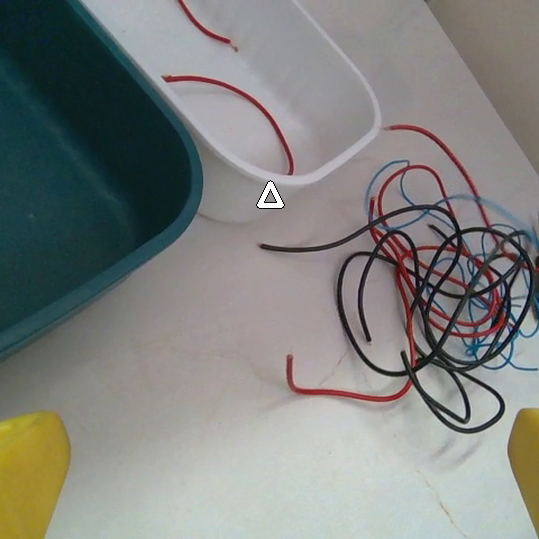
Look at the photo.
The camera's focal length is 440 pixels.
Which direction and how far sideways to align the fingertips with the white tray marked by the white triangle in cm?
Something like 0.8 centimeters left.

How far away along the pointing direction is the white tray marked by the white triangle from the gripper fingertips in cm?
Estimated 16.3 centimeters.

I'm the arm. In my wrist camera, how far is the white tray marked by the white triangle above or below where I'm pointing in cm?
The white tray marked by the white triangle is 0.5 centimeters up.

